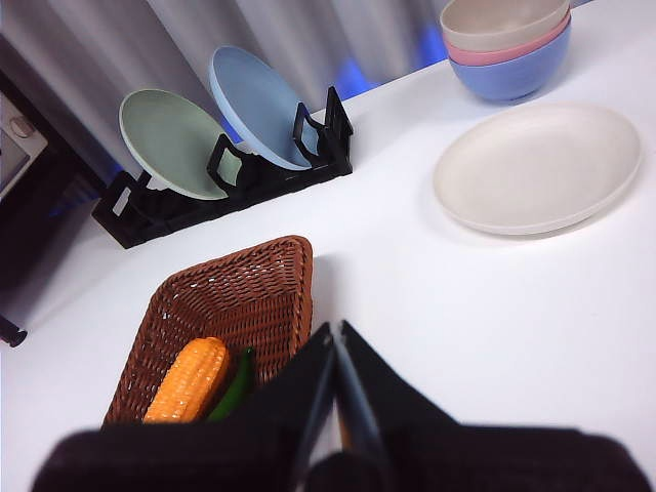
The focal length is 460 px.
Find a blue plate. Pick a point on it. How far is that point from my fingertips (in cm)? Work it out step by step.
Where the fingertips would meet: pixel (335, 333), depth ~ 13.4 cm
Blue plate: pixel (256, 108), depth ~ 64.3 cm
Forward = object depth - fingertip depth = 64.3 - 13.4 = 50.9 cm
Right of the fingertips ~ -11.0 cm
Down from the fingertips ~ -21.6 cm
Straight-line distance = sqrt(forward**2 + right**2 + down**2) = sqrt(50.9**2 + (-11.0)**2 + (-21.6)**2) = 56.4 cm
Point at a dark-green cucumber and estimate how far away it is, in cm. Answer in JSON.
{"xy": [236, 383], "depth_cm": 41.3}
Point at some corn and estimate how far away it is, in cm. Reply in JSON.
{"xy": [190, 379], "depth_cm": 41.0}
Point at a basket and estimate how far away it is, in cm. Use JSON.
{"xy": [256, 292], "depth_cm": 51.3}
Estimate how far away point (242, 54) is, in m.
0.644
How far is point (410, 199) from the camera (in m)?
0.555
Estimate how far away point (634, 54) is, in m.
0.568
